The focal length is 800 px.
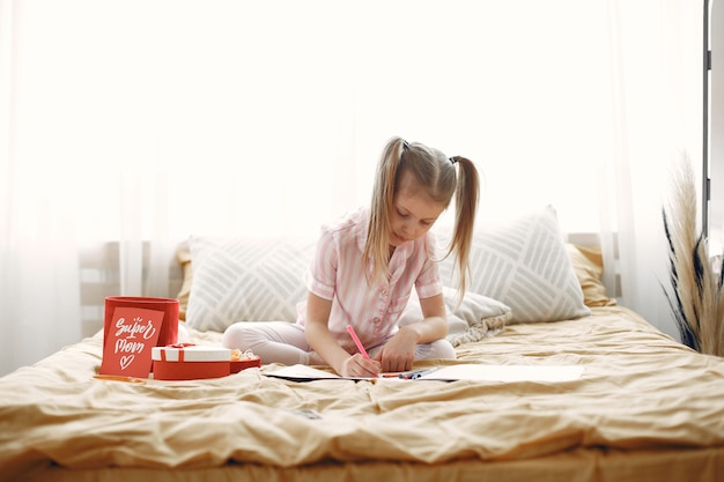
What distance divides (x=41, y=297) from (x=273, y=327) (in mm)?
1091

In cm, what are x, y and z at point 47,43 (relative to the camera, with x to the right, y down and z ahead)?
(-103, -65, 263)

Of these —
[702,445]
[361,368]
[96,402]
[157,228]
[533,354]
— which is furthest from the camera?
[157,228]

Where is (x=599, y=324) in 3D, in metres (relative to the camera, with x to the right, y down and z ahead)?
(0.64, 0.22, 2.16)

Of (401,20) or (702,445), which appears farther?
(401,20)

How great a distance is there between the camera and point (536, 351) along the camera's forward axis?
177cm

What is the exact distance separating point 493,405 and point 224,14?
1.97 m

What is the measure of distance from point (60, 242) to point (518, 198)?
153cm

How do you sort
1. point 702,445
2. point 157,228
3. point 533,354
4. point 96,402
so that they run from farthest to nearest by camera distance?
point 157,228 > point 533,354 > point 96,402 > point 702,445

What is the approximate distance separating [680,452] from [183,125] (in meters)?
2.10

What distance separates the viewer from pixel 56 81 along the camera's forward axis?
104 inches

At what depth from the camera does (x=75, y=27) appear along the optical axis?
2656mm

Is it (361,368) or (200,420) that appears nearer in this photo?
(200,420)

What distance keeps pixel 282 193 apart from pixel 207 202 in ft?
0.85

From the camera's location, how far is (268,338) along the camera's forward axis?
1842 millimetres

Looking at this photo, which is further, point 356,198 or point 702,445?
point 356,198

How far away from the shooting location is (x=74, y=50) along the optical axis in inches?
105

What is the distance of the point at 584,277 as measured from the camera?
2594mm

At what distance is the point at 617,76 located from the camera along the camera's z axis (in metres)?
2.68

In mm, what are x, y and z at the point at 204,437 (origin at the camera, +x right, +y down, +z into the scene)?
(-193, 241, 983)

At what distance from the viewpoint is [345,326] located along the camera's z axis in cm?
185

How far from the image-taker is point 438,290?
73.9 inches

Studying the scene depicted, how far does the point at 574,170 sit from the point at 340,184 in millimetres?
808
